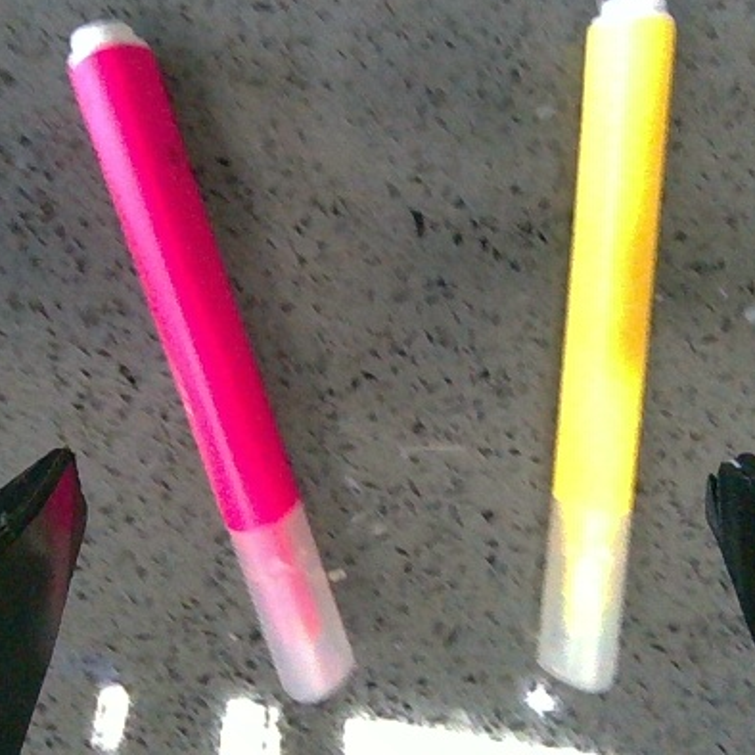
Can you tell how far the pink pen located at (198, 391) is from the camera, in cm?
About 14.1 centimeters.
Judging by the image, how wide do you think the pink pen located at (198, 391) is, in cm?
I'd put it at 1.5 centimeters.
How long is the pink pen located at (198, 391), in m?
It's about 0.136 meters long.
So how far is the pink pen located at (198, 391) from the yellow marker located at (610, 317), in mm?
Roughly 76 millimeters in a straight line.
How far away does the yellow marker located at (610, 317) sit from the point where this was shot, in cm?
Approximately 13.5 centimeters.
